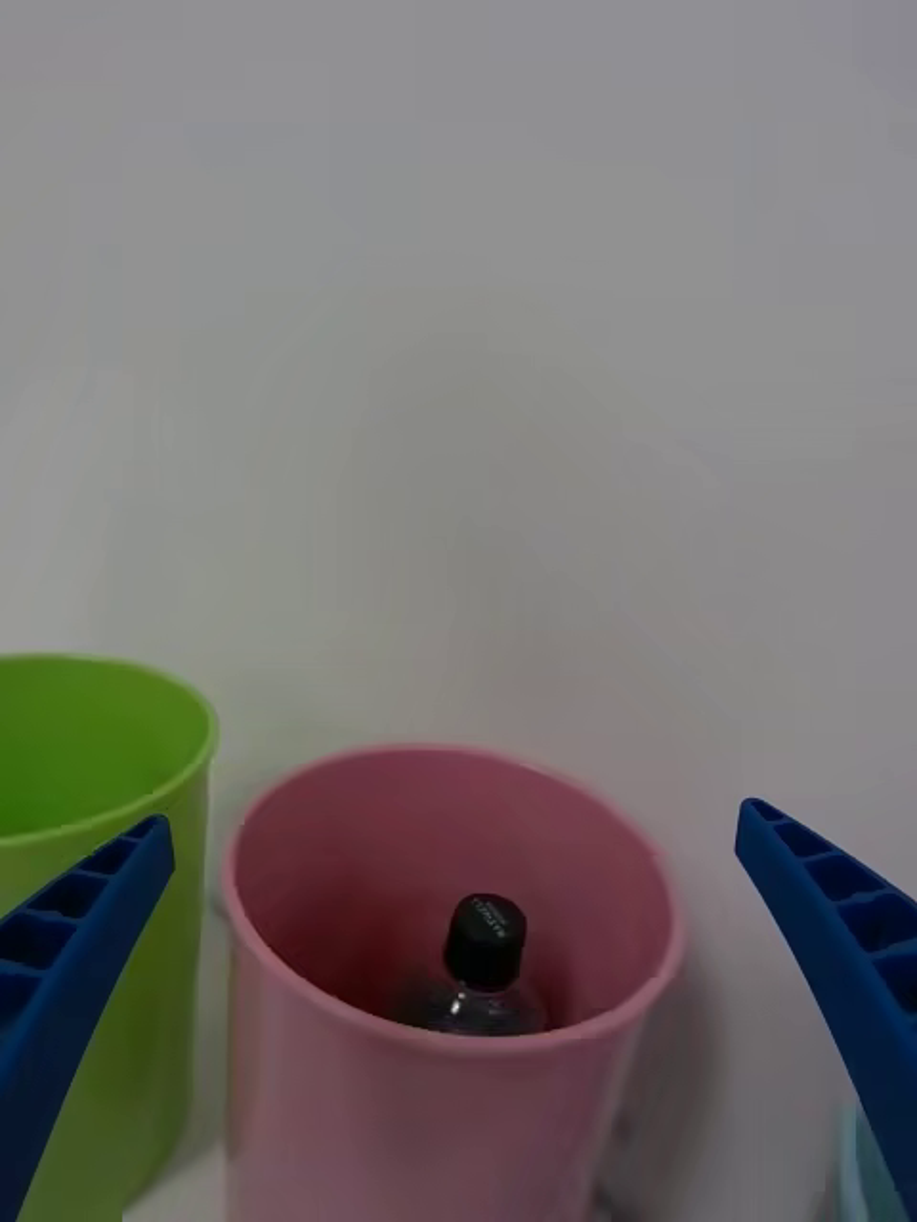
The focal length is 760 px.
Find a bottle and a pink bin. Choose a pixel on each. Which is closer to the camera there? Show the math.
Bottle: pixel (482, 957), depth ≈ 29.4 cm
Pink bin: pixel (329, 892), depth ≈ 33.9 cm
Compare the depths: 29.4 < 33.9
Closer: bottle
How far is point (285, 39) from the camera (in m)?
0.352
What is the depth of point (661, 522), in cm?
29.7
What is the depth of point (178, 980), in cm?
34.3
